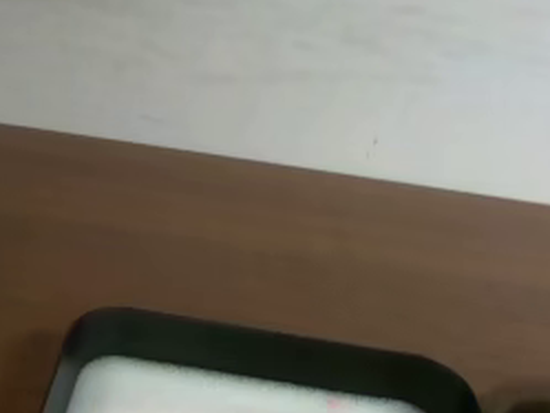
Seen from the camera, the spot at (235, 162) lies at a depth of 59 centimeters.
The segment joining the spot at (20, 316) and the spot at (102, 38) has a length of 27 centimeters.
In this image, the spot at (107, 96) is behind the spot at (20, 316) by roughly 21 centimeters.
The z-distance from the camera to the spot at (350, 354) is 35 centimeters.
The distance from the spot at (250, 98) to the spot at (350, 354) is 28 centimeters.
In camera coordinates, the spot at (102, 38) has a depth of 55 centimeters.
